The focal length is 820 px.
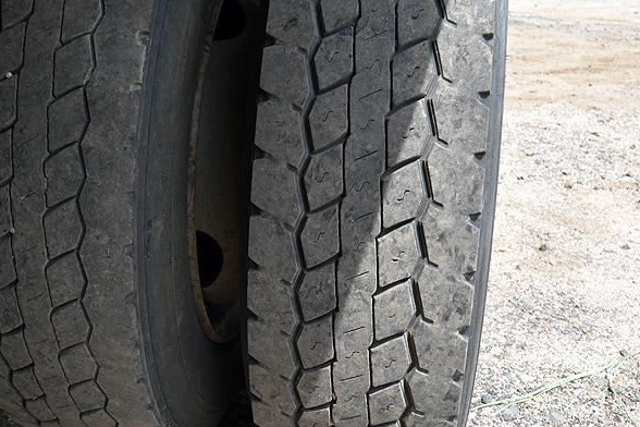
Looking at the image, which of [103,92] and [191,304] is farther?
[191,304]

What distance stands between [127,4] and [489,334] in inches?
74.3

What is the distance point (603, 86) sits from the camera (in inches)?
289

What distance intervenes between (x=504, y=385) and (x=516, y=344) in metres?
0.28

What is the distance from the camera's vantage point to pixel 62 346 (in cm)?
168

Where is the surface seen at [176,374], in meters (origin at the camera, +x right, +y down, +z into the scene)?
(-0.32, 0.36, 1.85)

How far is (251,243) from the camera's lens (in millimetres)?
1643

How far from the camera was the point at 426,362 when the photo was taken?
1.69m

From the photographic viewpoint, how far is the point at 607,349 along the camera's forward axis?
2.90 meters

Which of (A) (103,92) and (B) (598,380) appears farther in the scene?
(B) (598,380)

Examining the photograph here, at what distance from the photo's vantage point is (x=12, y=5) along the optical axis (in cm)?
160

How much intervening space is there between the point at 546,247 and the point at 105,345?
2.50m

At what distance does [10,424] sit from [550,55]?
7810mm

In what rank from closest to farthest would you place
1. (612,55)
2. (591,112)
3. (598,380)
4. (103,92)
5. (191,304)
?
(103,92) < (191,304) < (598,380) < (591,112) < (612,55)

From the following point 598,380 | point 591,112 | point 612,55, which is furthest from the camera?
point 612,55

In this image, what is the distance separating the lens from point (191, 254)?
6.10ft

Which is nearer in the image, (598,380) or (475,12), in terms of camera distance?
(475,12)

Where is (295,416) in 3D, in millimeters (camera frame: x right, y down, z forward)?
(-54, 430, 1774)

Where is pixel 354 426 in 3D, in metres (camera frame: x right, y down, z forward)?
(0.07, 0.44, 1.76)

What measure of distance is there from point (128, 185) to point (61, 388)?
19.6 inches

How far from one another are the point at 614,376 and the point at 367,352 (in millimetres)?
1366

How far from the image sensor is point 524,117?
20.2 feet

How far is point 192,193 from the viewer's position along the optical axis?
5.98 ft
